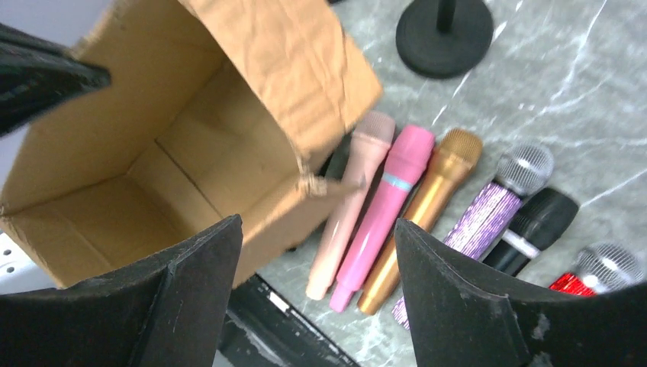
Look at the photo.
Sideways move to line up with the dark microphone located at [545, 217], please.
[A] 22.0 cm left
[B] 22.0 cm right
B
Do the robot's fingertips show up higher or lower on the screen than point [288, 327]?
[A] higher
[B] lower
A
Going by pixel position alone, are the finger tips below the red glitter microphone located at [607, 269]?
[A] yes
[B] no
B
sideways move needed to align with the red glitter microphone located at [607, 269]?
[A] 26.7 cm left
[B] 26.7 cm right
B
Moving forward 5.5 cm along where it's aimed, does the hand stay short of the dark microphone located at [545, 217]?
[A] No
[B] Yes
B
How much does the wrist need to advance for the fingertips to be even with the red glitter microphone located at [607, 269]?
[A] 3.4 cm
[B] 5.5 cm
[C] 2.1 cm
B
